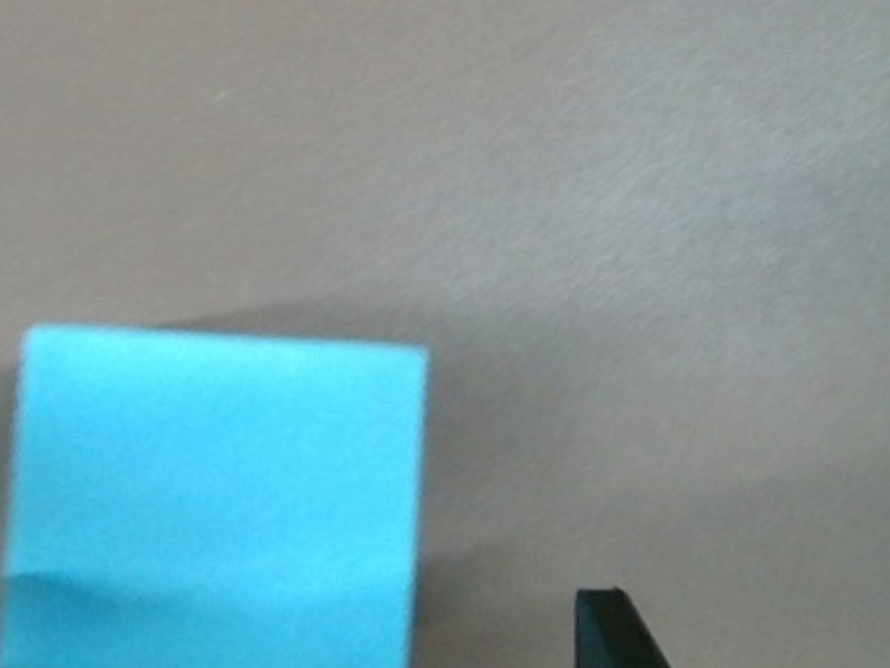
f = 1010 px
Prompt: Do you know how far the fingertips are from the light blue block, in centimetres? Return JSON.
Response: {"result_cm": 2.1}

